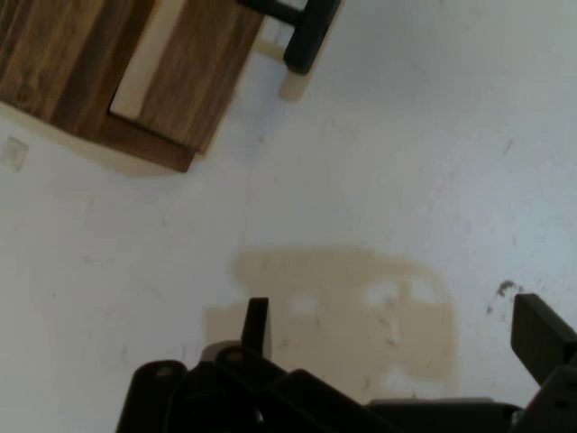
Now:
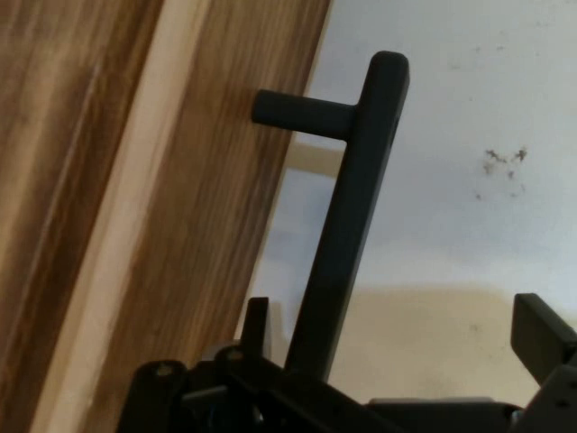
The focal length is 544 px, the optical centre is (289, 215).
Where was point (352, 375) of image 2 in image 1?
[353, 29]
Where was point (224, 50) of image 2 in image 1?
out of view
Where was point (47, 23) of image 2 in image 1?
out of view
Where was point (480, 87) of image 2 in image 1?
out of view
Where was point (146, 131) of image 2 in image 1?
out of view
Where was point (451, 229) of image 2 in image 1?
out of view
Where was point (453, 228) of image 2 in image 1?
out of view
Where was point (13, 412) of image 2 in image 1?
out of view
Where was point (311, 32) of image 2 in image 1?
out of view
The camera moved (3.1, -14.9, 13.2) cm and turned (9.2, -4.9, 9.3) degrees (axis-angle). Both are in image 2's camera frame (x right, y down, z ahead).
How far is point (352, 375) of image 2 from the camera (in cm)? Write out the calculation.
Match in image 1: (353, 29)
Lens distortion: small
Without the rotation = (353, 29) rotated by (-9.2, 4.9, -9.3) degrees = (374, 109)
Shift in y = 109 - 375 = -266 px
Pixels from centre = 109 - 215 = -106 px
Depth = (focal length * move down - pixels from centre * move ahead) / shift = (544 * (-14.9) - (-106) * 13.2) / (-266) = (-8105.6 - (-1399.2)) / (-266) = -6706.4 / (-266) = 25.2 cm
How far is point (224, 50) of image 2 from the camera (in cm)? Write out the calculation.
Match in image 1: out of view, so can't triangulate
Depth by eye ≈ 18.4 cm
